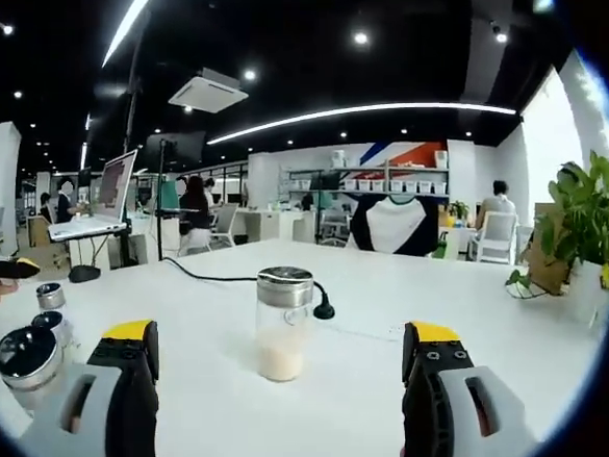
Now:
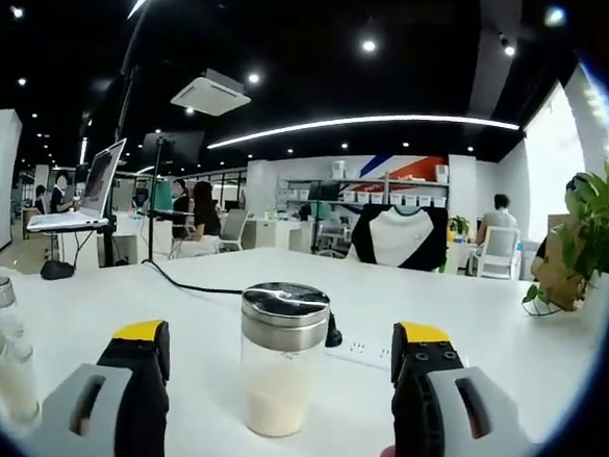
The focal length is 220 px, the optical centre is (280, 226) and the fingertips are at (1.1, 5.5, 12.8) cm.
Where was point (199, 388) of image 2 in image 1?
[223, 353]
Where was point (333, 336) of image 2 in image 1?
[327, 310]
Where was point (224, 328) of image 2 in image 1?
[240, 309]
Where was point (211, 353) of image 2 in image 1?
[230, 328]
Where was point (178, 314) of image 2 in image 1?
[199, 302]
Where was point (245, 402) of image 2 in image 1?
[257, 356]
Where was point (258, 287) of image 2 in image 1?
[266, 271]
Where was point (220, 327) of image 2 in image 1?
[236, 308]
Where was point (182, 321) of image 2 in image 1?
[203, 306]
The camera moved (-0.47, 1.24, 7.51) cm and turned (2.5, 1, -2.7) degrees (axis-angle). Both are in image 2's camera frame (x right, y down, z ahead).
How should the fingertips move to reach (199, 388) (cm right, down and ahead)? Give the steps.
Match in image 1: (223, 353)
Lens distortion: too large to triangulate
Depth by eye ≈ 15.8 cm
Right of the camera ≈ -7.8 cm
Down from the camera ≈ 15.6 cm
From the fingertips = (right, down, depth) − fingertips = (-7.8, 15.6, 15.8) − (1.1, 5.5, 12.8) = (-8.9, 10.1, 3.0) cm
Between the fingers? no
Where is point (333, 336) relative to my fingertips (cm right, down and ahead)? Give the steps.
Match in image 1: (327, 310)
Lens distortion: too large to triangulate
Depth by eye ≈ 25.4 cm
Right of the camera ≈ 6.9 cm
Down from the camera ≈ 14.3 cm
From the fingertips = (right, down, depth) − fingertips = (6.9, 14.3, 25.4) − (1.1, 5.5, 12.8) = (5.8, 8.8, 12.6) cm
Between the fingers? no
